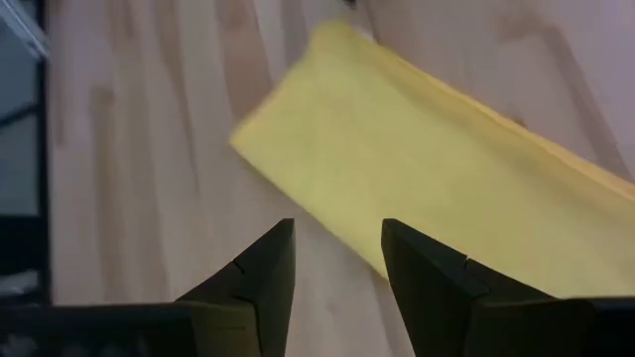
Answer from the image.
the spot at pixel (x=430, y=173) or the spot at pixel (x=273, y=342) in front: The spot at pixel (x=273, y=342).
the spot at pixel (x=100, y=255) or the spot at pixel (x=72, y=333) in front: The spot at pixel (x=72, y=333).
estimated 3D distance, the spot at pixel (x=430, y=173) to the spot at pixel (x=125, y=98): 31.3 centimeters.
